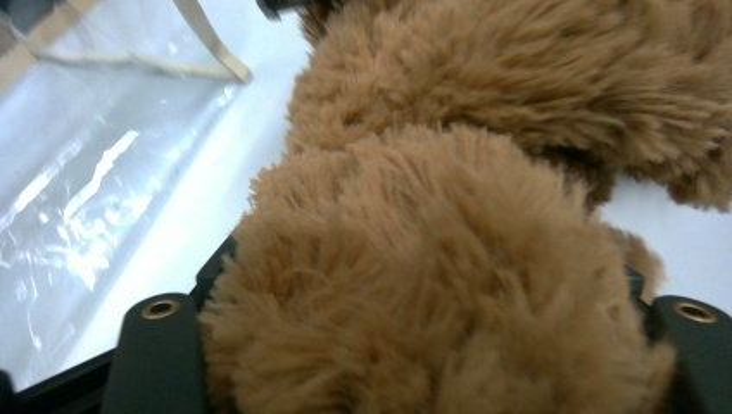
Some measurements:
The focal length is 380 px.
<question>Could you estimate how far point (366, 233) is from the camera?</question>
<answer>~7.4 centimetres</answer>
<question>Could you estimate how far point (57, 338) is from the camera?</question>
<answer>~18.6 centimetres</answer>
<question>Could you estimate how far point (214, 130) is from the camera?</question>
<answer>~24.5 centimetres</answer>
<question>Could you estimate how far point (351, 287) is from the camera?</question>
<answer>~6.9 centimetres</answer>
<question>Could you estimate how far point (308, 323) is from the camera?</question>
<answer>~6.7 centimetres</answer>
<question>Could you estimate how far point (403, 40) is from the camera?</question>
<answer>~11.6 centimetres</answer>
